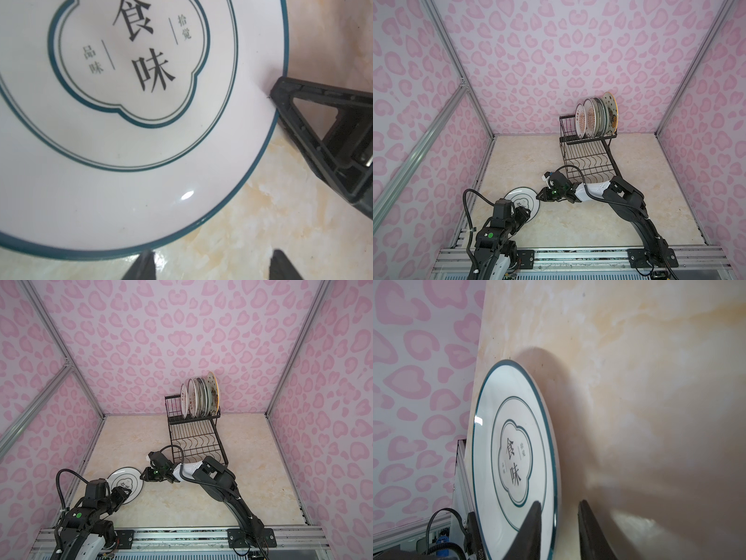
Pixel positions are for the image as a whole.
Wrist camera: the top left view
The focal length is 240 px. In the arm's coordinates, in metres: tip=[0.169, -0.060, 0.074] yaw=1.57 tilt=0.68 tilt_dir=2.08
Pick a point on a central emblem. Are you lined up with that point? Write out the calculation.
Central emblem: pixel (115, 47)
Spot straight below the gripper: (153, 209)
Error right in the picture ≈ -0.013 m
Error up in the picture ≈ 0.082 m
Picture right, in the arm's axes = (cos(yaw), sin(yaw)) = (cos(1.57), sin(1.57)) = (0.001, 1.000)
Picture up, in the arm's axes = (-sin(yaw), cos(yaw)) = (-1.000, 0.001)
Move = error right × picture right + error up × picture up = -0.013 × (0.001, 1.000) + 0.082 × (-1.000, 0.001) = (-0.082, -0.013) m
Goal = tip + move = (0.169, -0.060) + (-0.082, -0.013) = (0.087, -0.073) m
Distance to move = √((-0.082)² + (-0.013)²) = 0.083 m
Lined up (within 0.02 m)? 0.083 ≥ 0.02, so no
